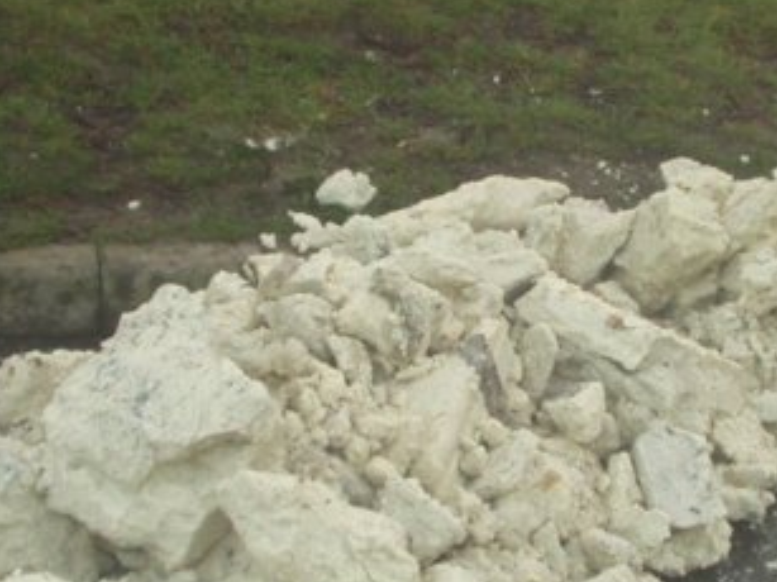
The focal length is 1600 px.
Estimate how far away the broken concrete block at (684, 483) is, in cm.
457.4
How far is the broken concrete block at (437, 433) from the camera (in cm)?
426.6
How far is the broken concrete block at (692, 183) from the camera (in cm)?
549.6
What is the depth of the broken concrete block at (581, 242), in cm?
522.7
